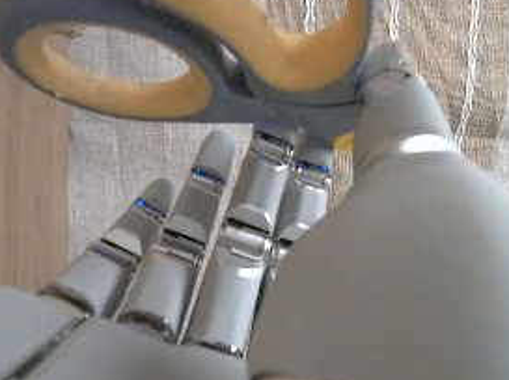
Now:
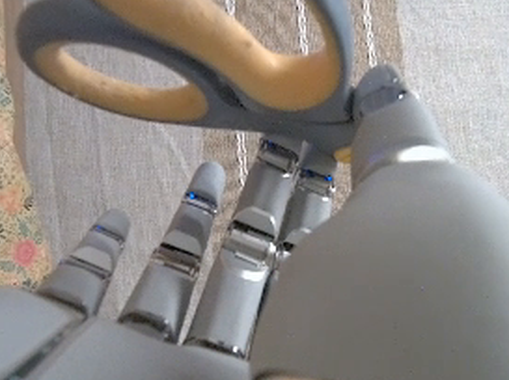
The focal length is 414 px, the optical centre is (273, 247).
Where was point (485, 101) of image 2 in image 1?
out of view
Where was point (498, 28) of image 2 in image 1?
out of view
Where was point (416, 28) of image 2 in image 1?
out of view
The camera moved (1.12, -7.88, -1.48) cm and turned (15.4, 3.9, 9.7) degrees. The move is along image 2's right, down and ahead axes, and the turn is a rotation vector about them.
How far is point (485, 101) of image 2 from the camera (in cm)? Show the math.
Same point in image 1: out of view, so can't triangulate
Depth ~ 67.8 cm
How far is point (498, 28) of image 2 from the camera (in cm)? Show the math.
Same point in image 1: out of view, so can't triangulate
Depth ~ 69.6 cm
